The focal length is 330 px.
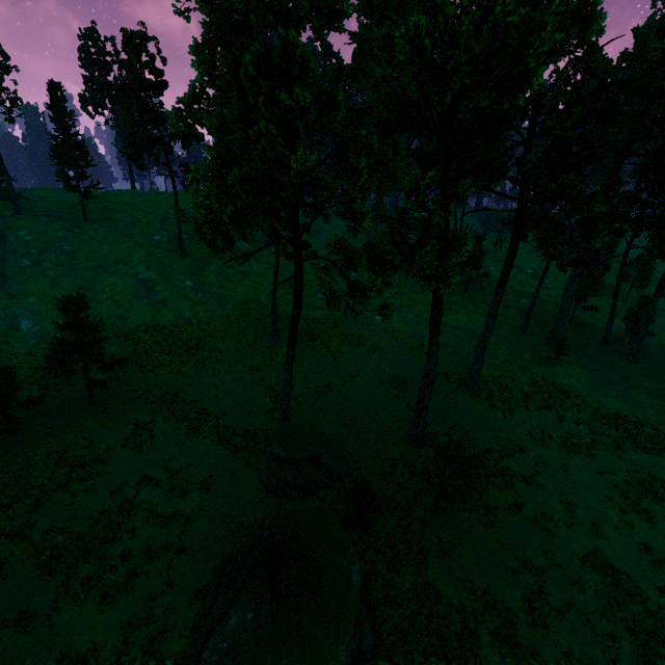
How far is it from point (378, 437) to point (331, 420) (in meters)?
3.95

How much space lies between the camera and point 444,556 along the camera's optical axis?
55.2ft

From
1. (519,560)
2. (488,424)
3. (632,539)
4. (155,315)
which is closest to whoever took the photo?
(519,560)

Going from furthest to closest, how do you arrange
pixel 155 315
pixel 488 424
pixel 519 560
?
pixel 155 315, pixel 488 424, pixel 519 560

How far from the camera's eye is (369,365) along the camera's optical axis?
109 ft

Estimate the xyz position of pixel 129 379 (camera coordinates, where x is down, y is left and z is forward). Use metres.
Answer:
(4.16, 17.88, 29.27)

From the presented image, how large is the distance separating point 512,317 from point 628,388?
1486 cm

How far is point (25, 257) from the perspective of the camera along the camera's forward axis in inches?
1496

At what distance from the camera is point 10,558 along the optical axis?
1554 centimetres

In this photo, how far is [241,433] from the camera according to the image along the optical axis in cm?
2444

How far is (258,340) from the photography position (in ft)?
117

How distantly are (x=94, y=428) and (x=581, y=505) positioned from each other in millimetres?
31775

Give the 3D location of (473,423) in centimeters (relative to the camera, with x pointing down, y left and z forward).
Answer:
(728, -1128, 2664)

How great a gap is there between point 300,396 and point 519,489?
1682 centimetres

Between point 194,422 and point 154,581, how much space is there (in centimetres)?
1081

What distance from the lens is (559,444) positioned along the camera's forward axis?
24922mm

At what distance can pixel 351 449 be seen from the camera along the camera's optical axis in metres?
23.9

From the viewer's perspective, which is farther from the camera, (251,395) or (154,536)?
(251,395)

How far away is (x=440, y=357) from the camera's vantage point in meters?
34.2

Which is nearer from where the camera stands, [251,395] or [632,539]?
[632,539]

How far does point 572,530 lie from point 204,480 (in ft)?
70.0

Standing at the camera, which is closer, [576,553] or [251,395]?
[576,553]

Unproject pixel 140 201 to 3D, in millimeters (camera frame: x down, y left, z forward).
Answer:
(-22903, 33405, 57938)
